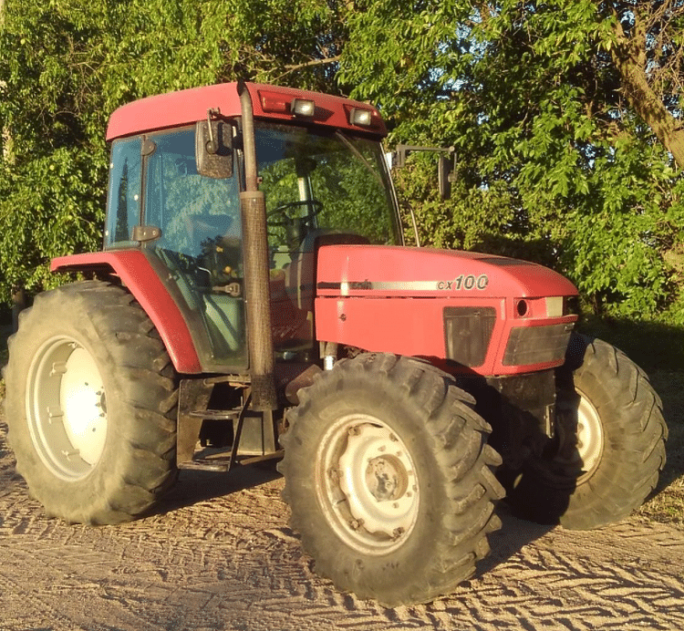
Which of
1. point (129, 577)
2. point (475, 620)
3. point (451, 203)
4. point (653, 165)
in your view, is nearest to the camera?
point (475, 620)

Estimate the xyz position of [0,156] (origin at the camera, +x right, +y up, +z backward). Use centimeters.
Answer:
(-416, 194, -1055)

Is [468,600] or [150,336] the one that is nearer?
[468,600]

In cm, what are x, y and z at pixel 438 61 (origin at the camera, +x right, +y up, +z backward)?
(85, 225, -769)

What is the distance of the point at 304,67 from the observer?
10.3 m

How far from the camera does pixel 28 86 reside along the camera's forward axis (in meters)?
10.9

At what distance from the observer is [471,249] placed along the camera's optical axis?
33.6 ft

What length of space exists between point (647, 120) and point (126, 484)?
5961 millimetres

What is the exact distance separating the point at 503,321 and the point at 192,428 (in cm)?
177

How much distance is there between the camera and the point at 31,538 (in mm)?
4777

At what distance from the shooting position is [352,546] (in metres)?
3.81

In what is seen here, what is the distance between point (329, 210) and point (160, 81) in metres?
5.75

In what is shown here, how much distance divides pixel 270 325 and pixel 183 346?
0.61 metres

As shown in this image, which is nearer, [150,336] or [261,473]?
[150,336]

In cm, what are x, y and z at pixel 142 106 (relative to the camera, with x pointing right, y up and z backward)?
(-117, 123, -509)

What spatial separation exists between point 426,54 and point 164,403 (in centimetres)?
452

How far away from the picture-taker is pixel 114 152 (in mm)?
5359

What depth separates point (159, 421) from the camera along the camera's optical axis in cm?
457

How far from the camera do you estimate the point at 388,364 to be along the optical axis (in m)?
3.74

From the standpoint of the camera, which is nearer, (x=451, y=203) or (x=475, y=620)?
(x=475, y=620)

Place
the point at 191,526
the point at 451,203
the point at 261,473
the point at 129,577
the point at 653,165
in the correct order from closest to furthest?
the point at 129,577 → the point at 191,526 → the point at 261,473 → the point at 653,165 → the point at 451,203

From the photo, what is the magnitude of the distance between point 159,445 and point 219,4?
623 centimetres

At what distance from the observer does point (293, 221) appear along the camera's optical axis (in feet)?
15.8
